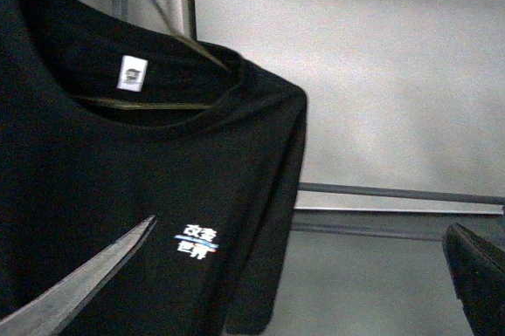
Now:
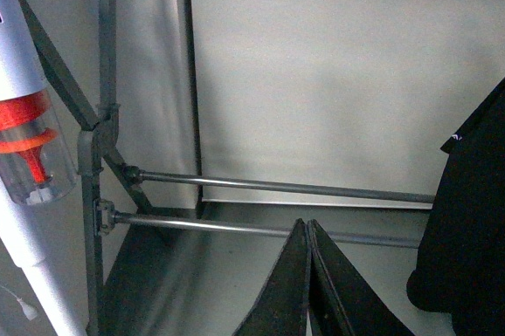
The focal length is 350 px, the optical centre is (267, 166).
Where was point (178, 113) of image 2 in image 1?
hidden
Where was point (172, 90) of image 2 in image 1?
hidden
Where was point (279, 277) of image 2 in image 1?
on the gripper
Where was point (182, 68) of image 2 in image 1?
hidden
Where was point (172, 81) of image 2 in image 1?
hidden
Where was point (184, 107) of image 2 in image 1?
hidden
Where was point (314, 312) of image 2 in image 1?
on the gripper
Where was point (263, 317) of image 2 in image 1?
on the gripper
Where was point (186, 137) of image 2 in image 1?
hidden
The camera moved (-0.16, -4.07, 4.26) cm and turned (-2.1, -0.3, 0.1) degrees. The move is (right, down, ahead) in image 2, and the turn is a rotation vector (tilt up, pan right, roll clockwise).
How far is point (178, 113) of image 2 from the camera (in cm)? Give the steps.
Match in image 1: hidden, so can't triangulate
Estimated depth: about 122.9 cm
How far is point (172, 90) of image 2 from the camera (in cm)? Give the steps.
Match in image 1: hidden, so can't triangulate
Estimated depth: about 117.9 cm
